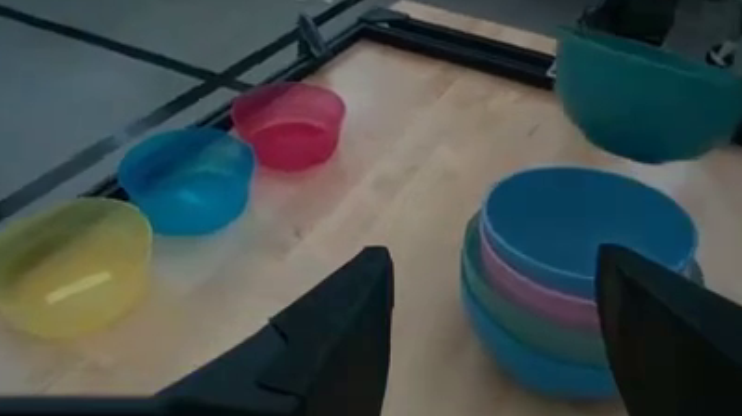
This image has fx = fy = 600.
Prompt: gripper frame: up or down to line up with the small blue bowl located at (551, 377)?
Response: down

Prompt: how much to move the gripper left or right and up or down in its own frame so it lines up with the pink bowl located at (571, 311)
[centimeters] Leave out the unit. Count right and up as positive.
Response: +6.7, -14.5

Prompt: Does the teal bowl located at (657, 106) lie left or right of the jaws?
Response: right

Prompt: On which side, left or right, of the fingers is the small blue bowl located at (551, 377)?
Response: right

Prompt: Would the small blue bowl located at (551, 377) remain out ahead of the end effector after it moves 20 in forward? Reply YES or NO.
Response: NO

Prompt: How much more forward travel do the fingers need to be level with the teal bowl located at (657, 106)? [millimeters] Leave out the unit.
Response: 265

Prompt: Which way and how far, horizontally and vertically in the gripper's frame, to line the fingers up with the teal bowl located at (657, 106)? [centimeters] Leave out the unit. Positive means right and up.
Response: +12.1, -3.3

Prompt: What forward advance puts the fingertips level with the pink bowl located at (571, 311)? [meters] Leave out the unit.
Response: 0.213

